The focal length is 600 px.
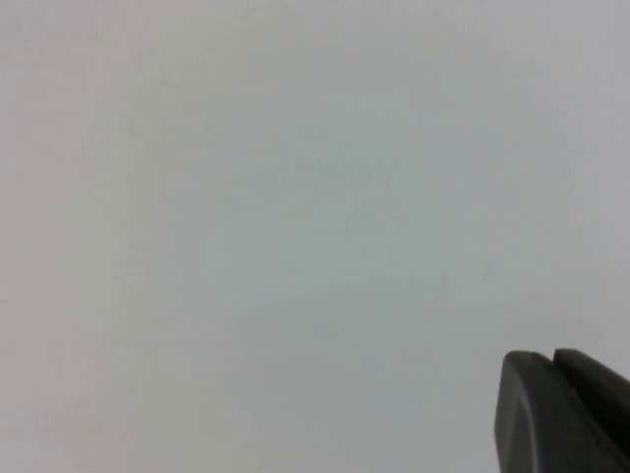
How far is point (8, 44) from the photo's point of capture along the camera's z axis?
0.320m

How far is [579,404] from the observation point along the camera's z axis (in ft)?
0.301

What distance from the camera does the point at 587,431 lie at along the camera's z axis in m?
0.083

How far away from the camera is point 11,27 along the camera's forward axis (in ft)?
1.048

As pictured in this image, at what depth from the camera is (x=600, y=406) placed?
0.306 feet

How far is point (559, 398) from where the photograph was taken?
92mm

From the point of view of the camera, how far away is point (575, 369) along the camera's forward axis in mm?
104
